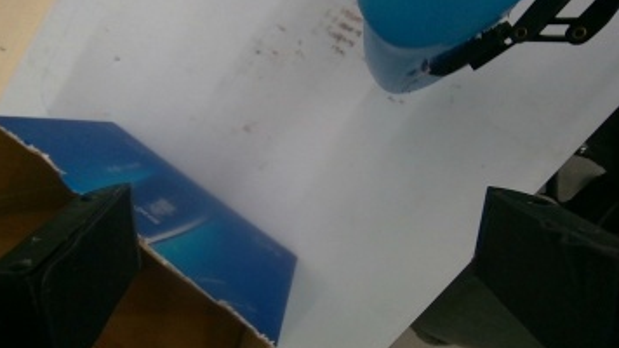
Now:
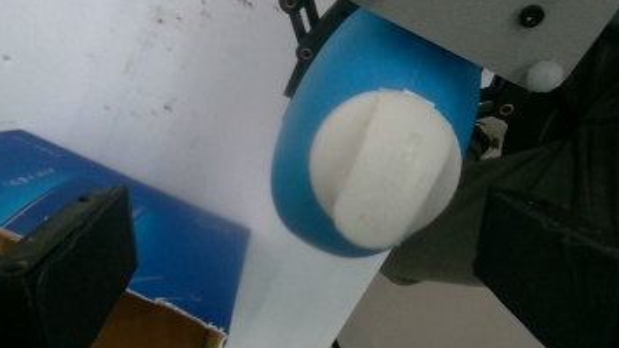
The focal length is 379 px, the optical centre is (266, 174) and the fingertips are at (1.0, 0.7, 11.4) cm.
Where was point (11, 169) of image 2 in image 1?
[108, 157]
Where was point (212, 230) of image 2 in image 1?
[265, 249]
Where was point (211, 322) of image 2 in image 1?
[263, 333]
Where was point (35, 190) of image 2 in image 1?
[126, 180]
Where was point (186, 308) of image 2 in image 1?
[244, 315]
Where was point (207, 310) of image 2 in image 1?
[260, 321]
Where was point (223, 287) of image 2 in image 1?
[273, 304]
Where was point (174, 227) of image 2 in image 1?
[234, 239]
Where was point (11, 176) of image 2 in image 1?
[108, 163]
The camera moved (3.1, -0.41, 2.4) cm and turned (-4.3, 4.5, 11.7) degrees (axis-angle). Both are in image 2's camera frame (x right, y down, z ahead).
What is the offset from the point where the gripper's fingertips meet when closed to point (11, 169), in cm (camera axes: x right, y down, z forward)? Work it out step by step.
In image 1: (108, 157)
Lens distortion: small
Corrected for the turn = (108, 157) rotated by (4.3, -4.5, -11.7) degrees = (68, 164)
Parallax in x = 68 - 11 = 57 px
Pixels from centre = 68 - 266 = -198 px
Depth = (focal length * move right - pixels from centre * move ahead) / parallax = (379 * 3.1 - (-198) * 2.4) / 57 = (1174.9 - (-475.2)) / 57 = 1650.1 / 57 = 28.9 cm
Right of the camera ~ -19.7 cm
Down from the camera ~ -0.4 cm
Offset = (right, down, depth) - fingertips = (-19.7, -0.4, 28.9) - (1.0, 0.7, 11.4) = (-20.7, -1.1, 17.5) cm
Would closing now pinch that exact spot? no
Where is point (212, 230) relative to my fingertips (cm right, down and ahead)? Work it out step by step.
In image 1: (265, 249)
Lens distortion: small
Corrected for the turn = (265, 249) rotated by (4.3, -4.5, -11.7) degrees = (248, 222)
Parallax in x = 248 - 212 = 36 px
Pixels from centre = 248 - 266 = -18 px
Depth = (focal length * move right - pixels from centre * move ahead) / parallax = (379 * 3.1 - (-18) * 2.4) / 36 = (1174.9 - (-43.2)) / 36 = 1218.1 / 36 = 33.8 cm
Right of the camera = (x - centre x) * depth / focal length = (212 - 266) * 33.8 / 379 = -4.8 cm
Down from the camera = (y - centre y) * depth / focal length = (230 - 174) * 33.8 / 379 = 5.0 cm
Offset = (right, down, depth) - fingertips = (-4.8, 5.0, 33.8) - (1.0, 0.7, 11.4) = (-5.8, 4.3, 22.4) cm
Would closing now pinch that exact spot? no
